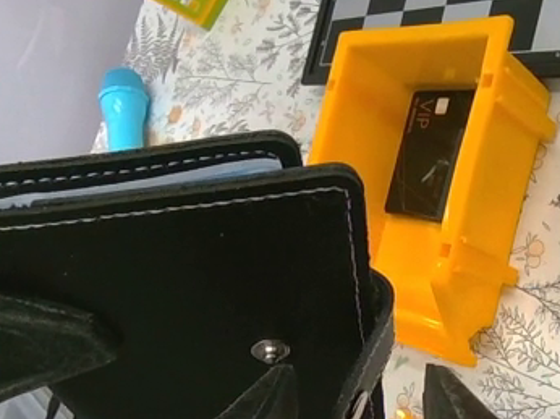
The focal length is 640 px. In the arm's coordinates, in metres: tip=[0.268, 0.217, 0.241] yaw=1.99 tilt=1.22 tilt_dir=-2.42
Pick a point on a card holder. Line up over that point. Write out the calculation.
Card holder: pixel (219, 253)
Spot straight below the gripper: (361, 380)
Gap right in the picture: about 0.000 m
Gap up in the picture: about 0.021 m
Picture right, in the arm's axes = (cos(yaw), sin(yaw)) = (cos(1.99), sin(1.99)) = (-0.407, 0.913)
Picture up, in the arm's axes = (-sin(yaw), cos(yaw)) = (-0.913, -0.407)
Move = gap right * picture right + gap up * picture up = 0.000 * (-0.407, 0.913) + 0.021 * (-0.913, -0.407) = (-0.019, -0.009) m
New position = tip + move = (0.268, 0.217) + (-0.019, -0.009) = (0.249, 0.208) m
Distance to move = sqrt((-0.019)^2 + (-0.009)^2) = 0.021 m
Lined up before moving (within 0.02 m)? 0.021 >= 0.02, so no
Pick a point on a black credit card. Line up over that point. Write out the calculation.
Black credit card: pixel (437, 115)
Spot straight below the gripper: (361, 380)
Gap right in the picture: about -0.106 m, ignoring height (the point only appears right of the landing spot because of the viewpoint)
Gap up in the picture: about 0.202 m
Picture right, in the arm's axes = (cos(yaw), sin(yaw)) = (cos(1.99), sin(1.99)) = (-0.407, 0.913)
Picture up, in the arm's axes = (-sin(yaw), cos(yaw)) = (-0.913, -0.407)
Move = gap right * picture right + gap up * picture up = -0.106 * (-0.407, 0.913) + 0.202 * (-0.913, -0.407) = (-0.141, -0.179) m
New position = tip + move = (0.268, 0.217) + (-0.141, -0.179) = (0.127, 0.038) m
Distance to move = sqrt((-0.141)^2 + (-0.179)^2) = 0.228 m
Lined up before moving (within 0.02 m)? 0.228 >= 0.02, so no
